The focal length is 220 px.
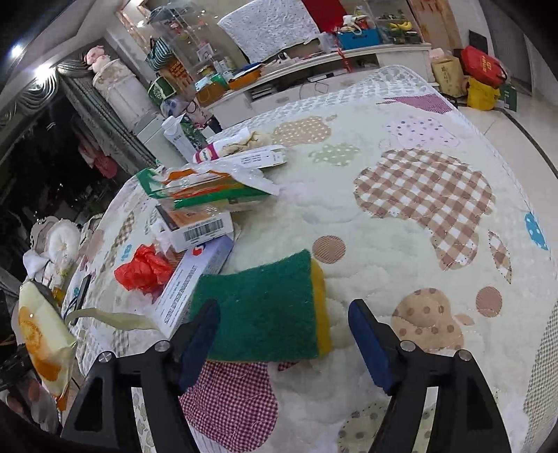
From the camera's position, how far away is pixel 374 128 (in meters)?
0.230

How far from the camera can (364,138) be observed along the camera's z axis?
223mm

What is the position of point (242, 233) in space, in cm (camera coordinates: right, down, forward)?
(-3.8, -1.5, 21.4)

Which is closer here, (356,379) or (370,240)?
(356,379)

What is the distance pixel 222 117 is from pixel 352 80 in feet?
3.863

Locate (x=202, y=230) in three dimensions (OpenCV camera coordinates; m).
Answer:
(-0.066, -0.014, 0.175)

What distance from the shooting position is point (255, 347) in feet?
0.413

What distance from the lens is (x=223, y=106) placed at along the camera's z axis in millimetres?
1550

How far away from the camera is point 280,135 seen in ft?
1.044

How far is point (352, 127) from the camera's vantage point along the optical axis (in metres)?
0.250

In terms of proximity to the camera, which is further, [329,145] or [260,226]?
[329,145]

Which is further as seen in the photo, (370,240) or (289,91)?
(289,91)

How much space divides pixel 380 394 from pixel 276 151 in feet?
0.833

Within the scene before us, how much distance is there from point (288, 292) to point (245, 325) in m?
0.037

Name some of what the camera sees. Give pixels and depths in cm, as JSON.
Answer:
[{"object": "white box", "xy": [195, 279], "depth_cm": 17.8}, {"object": "crumpled red plastic bag", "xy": [145, 268], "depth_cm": 22.0}]

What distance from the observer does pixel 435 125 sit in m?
0.184

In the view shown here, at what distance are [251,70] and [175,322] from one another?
1.843 meters

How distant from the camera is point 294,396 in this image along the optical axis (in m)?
0.110
